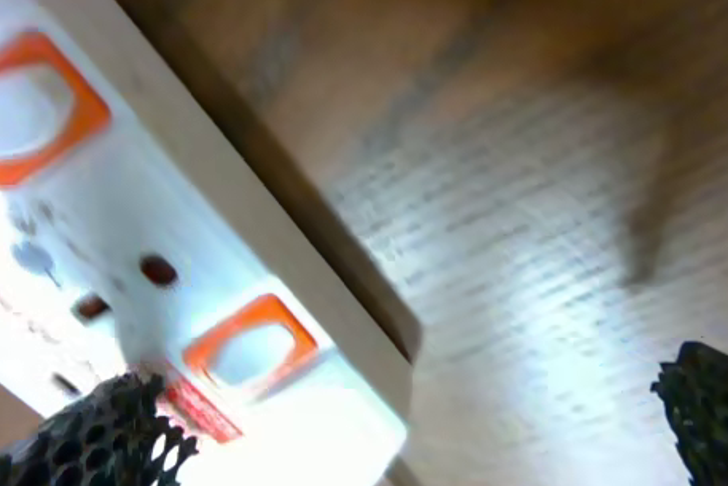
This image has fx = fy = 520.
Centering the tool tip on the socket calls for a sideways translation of 1.7 inches left.
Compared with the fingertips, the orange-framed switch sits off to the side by 1.0 inches left.
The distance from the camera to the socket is 3.3 inches.
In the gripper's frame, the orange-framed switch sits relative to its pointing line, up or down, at 0.3 inches up.
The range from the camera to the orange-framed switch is 3.8 inches.
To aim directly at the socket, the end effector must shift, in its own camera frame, up.
